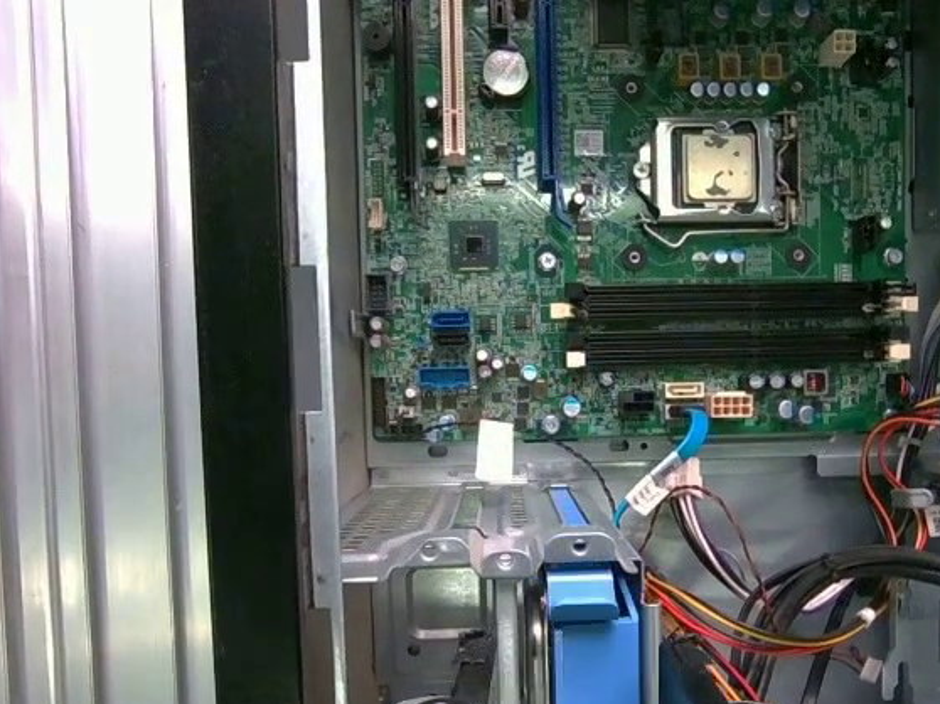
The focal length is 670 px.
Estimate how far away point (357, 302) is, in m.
0.284
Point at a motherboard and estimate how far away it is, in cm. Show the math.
Pixel: (634, 214)
Edges: (366, 219), (905, 219)
Size in pixels = 905 - 366 = 539 px
True size ~ 24.2 cm
Distance = focal length * true size / size in pixels = 670 * 24.2 / 539 = 30.1 cm
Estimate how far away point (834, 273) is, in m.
0.300
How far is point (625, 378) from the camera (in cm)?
29.8
